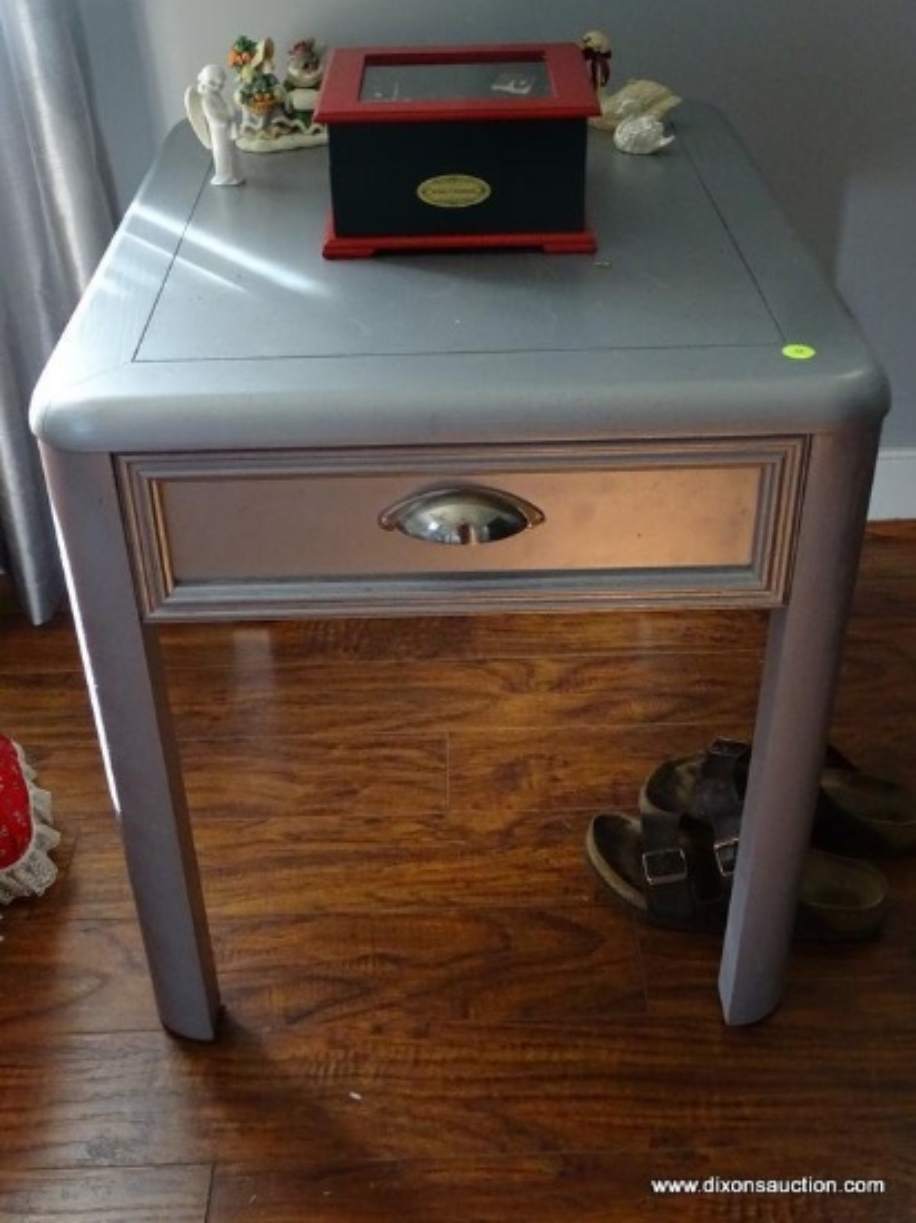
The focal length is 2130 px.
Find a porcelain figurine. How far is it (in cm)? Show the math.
Position in the image: (214, 123)
Edge pixels: (203, 67), (230, 185)
Apparent size = √((230 − 203)² + (185 − 67)²) = 121 px
Actual size ≈ 10.0 cm
Distance from the camera = focal length × actual size ÷ apparent size = 2130 × 10.0 ÷ 121 = 176.0 cm
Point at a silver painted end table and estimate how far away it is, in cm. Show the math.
Position in the image: (459, 465)
Edge pixels: (52, 479), (872, 452)
Apparent size = √((872 − 52)² + (479 − 452)²) = 820 px
Actual size ≈ 58.8 cm
Distance from the camera = focal length × actual size ÷ apparent size = 2130 × 58.8 ÷ 820 = 152.7 cm
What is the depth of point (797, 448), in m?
1.472
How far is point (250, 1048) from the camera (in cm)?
178.3
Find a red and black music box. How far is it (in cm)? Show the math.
Position in the image: (456, 147)
Edge pixels: (330, 154), (585, 141)
Apparent size = √((585 − 330)² + (154 − 141)²) = 255 px
Actual size ≈ 19.6 cm
Distance from the camera = focal length × actual size ÷ apparent size = 2130 × 19.6 ÷ 255 = 163.7 cm
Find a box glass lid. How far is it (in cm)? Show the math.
Position in the image: (456, 81)
Edge pixels: (361, 85), (550, 81)
Apparent size = √((550 − 361)² + (85 − 81)²) = 189 px
Actual size ≈ 14.9 cm
Distance from the camera = focal length × actual size ÷ apparent size = 2130 × 14.9 ÷ 189 = 167.9 cm
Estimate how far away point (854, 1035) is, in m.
1.782
